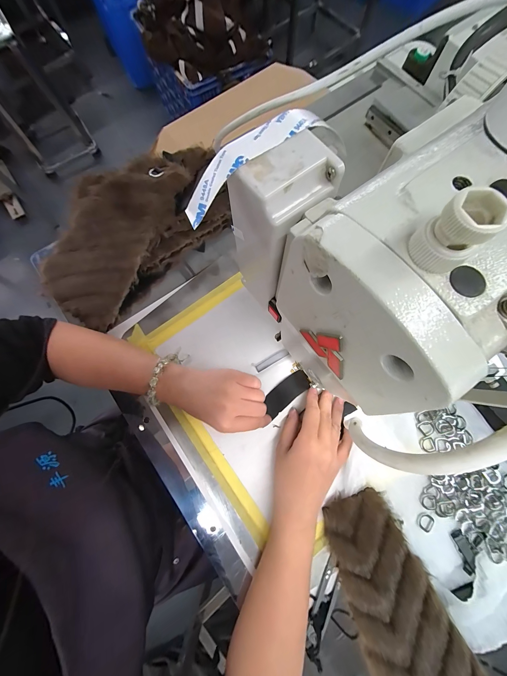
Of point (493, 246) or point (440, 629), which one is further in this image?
point (440, 629)

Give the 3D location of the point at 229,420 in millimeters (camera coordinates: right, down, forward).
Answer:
(-26, 89, 256)

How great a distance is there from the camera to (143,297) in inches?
15.26

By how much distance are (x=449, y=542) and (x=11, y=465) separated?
0.476 metres

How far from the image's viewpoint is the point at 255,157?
12.0cm

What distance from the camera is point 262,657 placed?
0.213 meters

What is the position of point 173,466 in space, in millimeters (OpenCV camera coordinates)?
(-154, 248, 456)

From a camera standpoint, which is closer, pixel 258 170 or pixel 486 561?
pixel 258 170

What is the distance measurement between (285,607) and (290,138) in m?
0.381

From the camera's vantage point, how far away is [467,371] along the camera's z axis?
8.9 centimetres

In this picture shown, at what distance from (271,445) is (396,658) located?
24.6 centimetres

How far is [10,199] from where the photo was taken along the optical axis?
1383 millimetres

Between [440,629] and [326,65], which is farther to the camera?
[326,65]

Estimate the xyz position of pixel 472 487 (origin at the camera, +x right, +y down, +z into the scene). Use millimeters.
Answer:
(274, 188, 292)

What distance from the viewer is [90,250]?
0.335 metres

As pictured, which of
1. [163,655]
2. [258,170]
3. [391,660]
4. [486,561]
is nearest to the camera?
[258,170]

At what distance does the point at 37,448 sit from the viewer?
239 mm

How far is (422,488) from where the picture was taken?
29.6 centimetres

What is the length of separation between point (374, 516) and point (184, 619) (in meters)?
1.296

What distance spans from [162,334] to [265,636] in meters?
0.349

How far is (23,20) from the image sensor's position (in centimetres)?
151.7

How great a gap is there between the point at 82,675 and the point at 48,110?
2.340 meters

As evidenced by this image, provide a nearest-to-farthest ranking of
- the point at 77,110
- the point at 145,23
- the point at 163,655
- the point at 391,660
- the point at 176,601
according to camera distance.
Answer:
the point at 391,660 < the point at 163,655 < the point at 176,601 < the point at 145,23 < the point at 77,110
